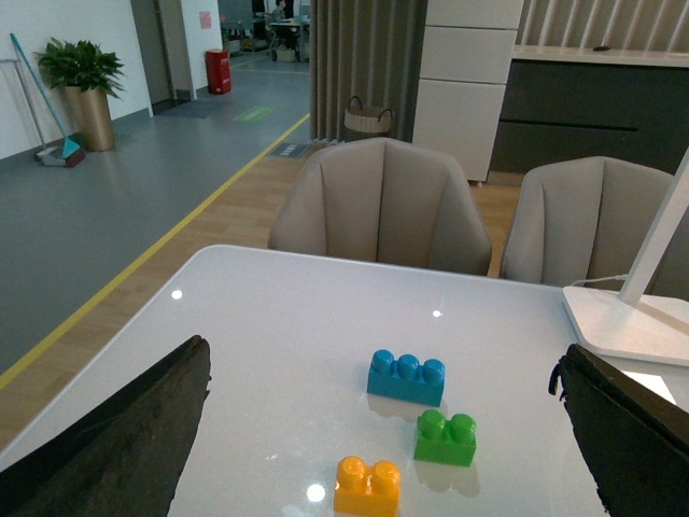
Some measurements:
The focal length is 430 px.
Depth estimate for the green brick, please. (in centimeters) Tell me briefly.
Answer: 45.1 cm.
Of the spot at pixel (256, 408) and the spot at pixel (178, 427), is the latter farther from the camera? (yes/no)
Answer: no
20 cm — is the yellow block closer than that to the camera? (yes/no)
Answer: no
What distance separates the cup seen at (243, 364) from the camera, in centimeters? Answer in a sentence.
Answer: I'd need a view that shows the cup, and this one doesn't.
